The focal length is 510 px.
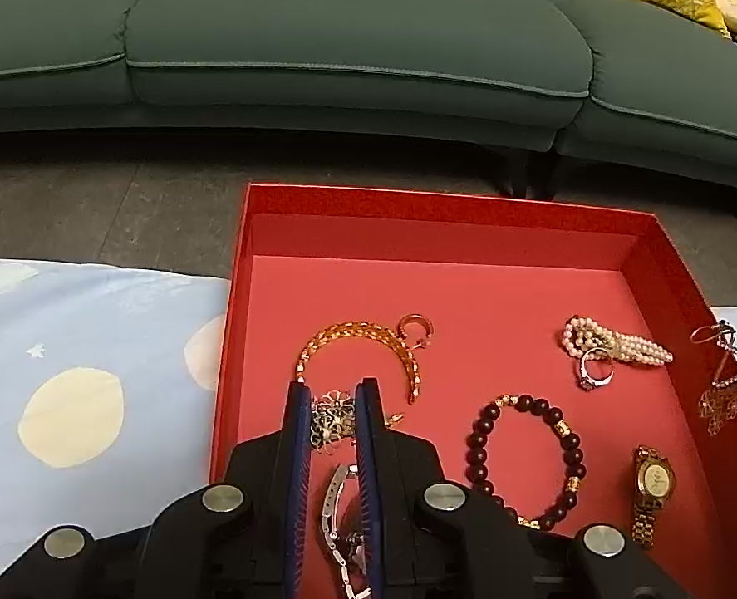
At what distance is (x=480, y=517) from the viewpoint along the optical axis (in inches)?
2.99

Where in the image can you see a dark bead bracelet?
(525, 458)

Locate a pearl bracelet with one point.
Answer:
(616, 346)

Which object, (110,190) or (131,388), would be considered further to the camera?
(110,190)

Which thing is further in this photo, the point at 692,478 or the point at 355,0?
the point at 355,0

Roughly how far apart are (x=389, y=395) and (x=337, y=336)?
1.54 inches

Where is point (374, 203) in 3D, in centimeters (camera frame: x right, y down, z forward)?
(0.3, -4.9, 25.7)

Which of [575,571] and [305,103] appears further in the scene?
[305,103]

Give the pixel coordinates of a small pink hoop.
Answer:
[415,329]

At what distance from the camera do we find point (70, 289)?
24.2 centimetres

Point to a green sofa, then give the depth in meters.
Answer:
[251, 30], 0.618 meters

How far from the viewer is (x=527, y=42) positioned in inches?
26.58

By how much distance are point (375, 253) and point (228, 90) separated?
20.00 inches

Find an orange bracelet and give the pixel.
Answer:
(362, 330)

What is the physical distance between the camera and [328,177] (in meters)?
0.97

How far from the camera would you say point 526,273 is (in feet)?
0.97

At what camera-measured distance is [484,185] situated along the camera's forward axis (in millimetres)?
1014

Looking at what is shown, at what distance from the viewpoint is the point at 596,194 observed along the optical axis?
1.04m

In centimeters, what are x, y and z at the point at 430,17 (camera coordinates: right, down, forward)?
(9.5, -40.2, 65.8)

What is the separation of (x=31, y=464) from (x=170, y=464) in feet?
0.21

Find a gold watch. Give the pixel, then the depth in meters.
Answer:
(651,491), 0.199 meters

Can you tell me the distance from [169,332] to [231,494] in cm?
17.7

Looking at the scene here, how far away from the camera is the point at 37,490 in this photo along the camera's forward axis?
17.4 centimetres
